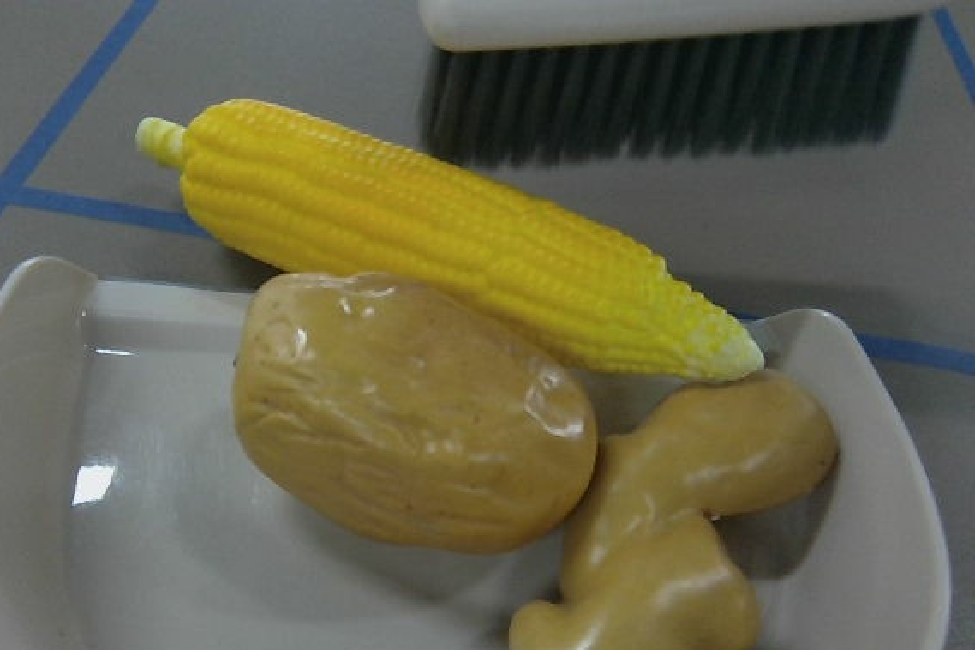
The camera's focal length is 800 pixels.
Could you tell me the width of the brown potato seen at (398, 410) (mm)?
About 60 millimetres.
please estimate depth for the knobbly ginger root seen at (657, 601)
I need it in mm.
177 millimetres or so.
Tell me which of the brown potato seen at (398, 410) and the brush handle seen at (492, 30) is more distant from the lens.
The brush handle is further away.
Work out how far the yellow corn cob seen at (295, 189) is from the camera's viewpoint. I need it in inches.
Maybe 8.9 inches.
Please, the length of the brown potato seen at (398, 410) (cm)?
close to 8.7 centimetres
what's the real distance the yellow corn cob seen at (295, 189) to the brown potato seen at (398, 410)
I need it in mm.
Close to 88 millimetres.
